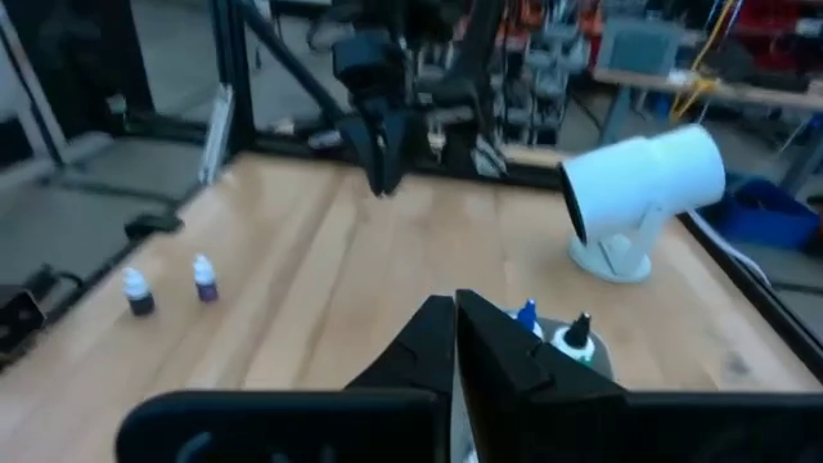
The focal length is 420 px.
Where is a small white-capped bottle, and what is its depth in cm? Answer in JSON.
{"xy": [135, 287], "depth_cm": 37.0}
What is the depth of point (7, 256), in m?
1.503
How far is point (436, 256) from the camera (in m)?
0.513
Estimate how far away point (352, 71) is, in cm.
35.9
